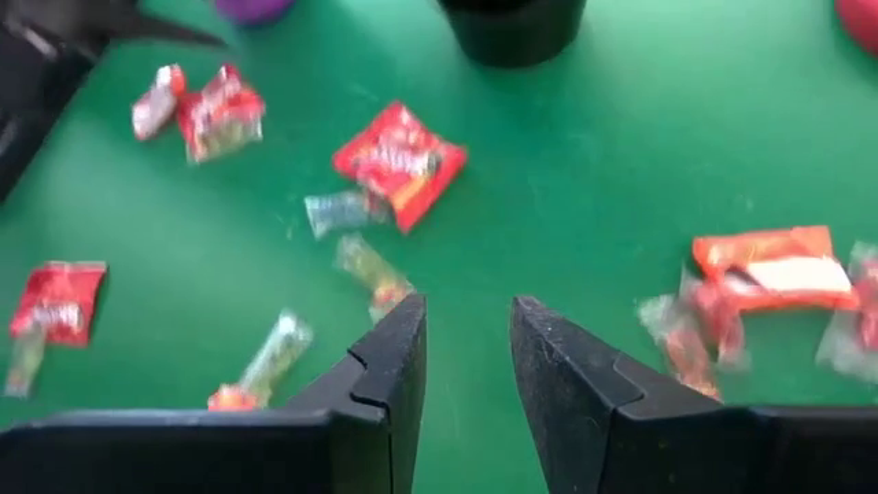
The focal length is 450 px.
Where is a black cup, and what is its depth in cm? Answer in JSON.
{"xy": [513, 33], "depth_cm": 32.6}
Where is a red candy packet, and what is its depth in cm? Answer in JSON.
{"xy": [398, 158], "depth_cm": 36.3}
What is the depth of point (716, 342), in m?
0.28
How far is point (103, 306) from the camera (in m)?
0.41
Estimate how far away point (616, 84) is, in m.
0.35
